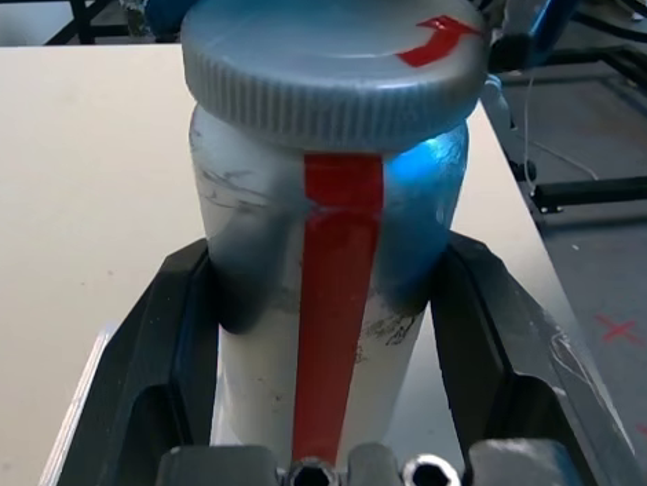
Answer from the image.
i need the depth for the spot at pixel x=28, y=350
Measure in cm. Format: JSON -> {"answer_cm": 27.3}
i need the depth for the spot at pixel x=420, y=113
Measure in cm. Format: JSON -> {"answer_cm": 7.9}
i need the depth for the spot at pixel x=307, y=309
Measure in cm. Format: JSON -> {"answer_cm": 10.1}
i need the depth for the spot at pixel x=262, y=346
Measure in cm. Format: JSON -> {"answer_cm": 11.3}
